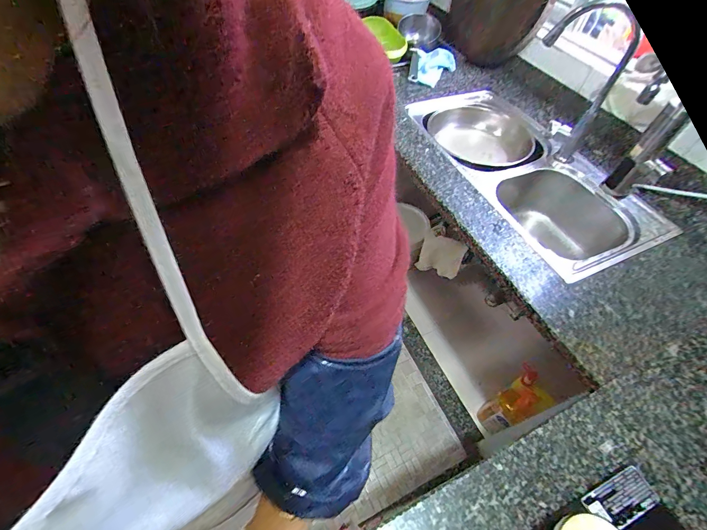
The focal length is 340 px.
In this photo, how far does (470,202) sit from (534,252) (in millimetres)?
175

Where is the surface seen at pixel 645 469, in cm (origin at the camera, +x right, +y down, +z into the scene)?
(39.4, 27.6, 45.1)

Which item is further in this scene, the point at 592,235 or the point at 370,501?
the point at 370,501

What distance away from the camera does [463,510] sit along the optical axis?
43.0 cm

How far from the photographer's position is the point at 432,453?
3.611 feet

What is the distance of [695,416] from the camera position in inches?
19.31

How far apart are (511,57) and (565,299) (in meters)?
0.89

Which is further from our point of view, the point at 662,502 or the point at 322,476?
the point at 662,502

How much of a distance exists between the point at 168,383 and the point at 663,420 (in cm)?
65.6

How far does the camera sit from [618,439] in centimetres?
47.9

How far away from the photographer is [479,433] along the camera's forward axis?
1064 millimetres

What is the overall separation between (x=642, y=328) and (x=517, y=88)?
0.88 meters

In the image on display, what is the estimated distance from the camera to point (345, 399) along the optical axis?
0.28m

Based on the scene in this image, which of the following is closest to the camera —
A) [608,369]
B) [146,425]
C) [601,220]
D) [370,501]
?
[146,425]

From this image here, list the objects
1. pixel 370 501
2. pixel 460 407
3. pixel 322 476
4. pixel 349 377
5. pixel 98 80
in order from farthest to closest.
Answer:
pixel 460 407 > pixel 370 501 > pixel 322 476 > pixel 349 377 > pixel 98 80

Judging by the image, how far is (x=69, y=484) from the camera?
0.11m

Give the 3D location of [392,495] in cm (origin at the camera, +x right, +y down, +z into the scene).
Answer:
(12.0, 71.2, 103.3)

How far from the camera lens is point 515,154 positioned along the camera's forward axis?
0.97m

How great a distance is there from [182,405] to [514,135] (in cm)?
110.0

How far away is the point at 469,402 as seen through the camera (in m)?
1.11

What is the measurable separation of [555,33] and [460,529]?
982mm

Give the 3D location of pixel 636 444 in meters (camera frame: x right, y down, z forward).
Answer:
(0.401, 0.254, 0.475)
